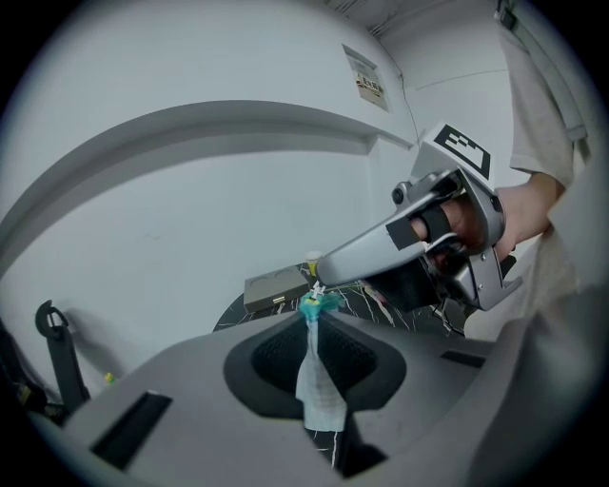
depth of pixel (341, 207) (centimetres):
89.2
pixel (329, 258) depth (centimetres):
9.8
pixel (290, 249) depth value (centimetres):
75.2
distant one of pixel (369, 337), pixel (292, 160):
pixel (292, 160)
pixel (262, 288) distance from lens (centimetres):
52.0
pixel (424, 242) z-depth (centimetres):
7.8
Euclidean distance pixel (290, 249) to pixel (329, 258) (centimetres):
66.3
